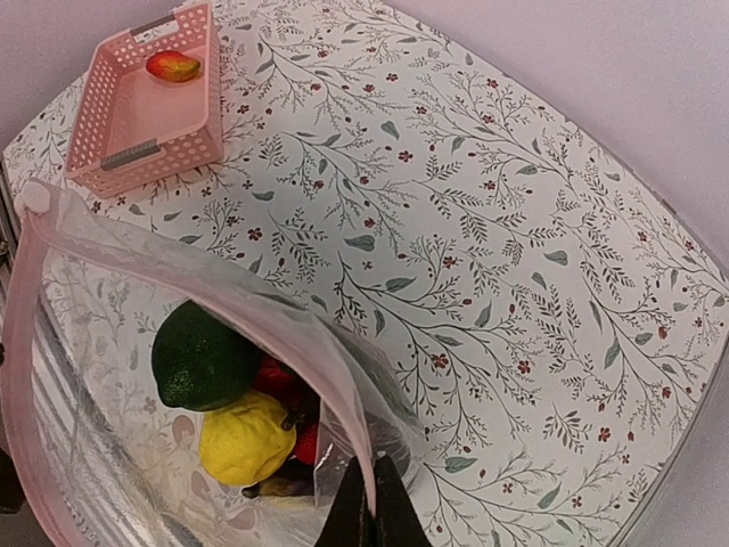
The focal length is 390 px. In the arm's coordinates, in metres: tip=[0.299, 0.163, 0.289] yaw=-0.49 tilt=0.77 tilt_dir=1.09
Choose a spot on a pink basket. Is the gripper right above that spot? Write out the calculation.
Pink basket: pixel (188, 143)
Where the gripper would land: (374, 420)
Gap right in the image ~ -0.205 m
Gap up in the image ~ 0.294 m
Image right, in the arm's axes = (cos(yaw), sin(yaw)) = (cos(-0.49), sin(-0.49)) = (0.882, -0.471)
Image up, in the arm's axes = (-sin(yaw), cos(yaw)) = (0.471, 0.882)
Move = gap right * image right + gap up * image up = -0.205 * (0.882, -0.471) + 0.294 * (0.471, 0.882) = (-0.042, 0.356) m
New position = tip + move = (0.299, 0.163) + (-0.042, 0.356) = (0.257, 0.519) m
Distance to move = sqrt((-0.042)**2 + 0.356**2) = 0.358 m
Lined up (within 0.02 m)? 0.358 >= 0.02, so no
